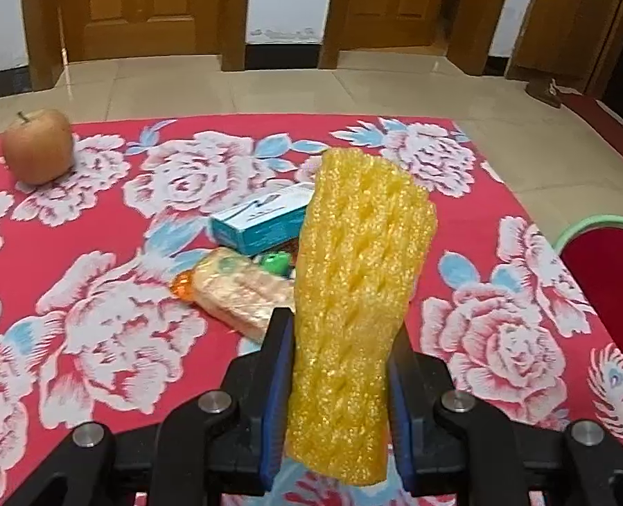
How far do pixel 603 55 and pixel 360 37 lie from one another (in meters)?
1.65

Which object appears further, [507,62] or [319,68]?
[507,62]

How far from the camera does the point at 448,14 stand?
2.27 m

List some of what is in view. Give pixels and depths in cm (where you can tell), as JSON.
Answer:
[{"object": "clear snack packet", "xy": [238, 291]}, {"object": "floral table", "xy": [2, 308], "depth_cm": 24.0}, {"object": "blue box", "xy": [262, 218], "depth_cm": 28.0}, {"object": "yellow foam fruit net", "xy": [359, 308]}, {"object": "apple", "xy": [38, 154], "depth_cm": 30.0}]

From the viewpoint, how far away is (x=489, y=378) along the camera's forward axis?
0.25 metres

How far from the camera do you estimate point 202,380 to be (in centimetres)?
23.5

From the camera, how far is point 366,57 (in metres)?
2.06

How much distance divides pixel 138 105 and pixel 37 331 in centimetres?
147.7

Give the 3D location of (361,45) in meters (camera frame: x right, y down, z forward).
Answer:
(0.263, -1.134, 2.131)

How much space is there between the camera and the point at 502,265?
12.88 inches

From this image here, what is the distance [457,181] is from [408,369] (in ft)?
1.16

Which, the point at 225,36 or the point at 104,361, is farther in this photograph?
the point at 225,36

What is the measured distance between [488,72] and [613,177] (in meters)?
1.00

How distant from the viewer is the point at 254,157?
0.39m

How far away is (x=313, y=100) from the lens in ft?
5.37

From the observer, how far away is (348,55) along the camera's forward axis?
2.04 metres

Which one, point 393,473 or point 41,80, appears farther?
point 41,80

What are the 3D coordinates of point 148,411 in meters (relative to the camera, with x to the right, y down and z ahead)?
(-0.092, 0.090, 0.216)
